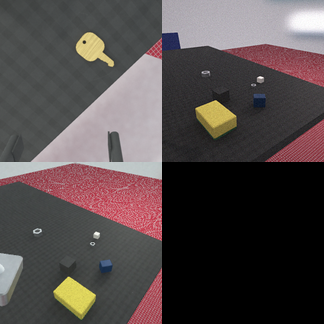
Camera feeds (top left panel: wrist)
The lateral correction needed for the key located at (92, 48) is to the right.
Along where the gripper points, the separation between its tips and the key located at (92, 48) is 3.8 inches.
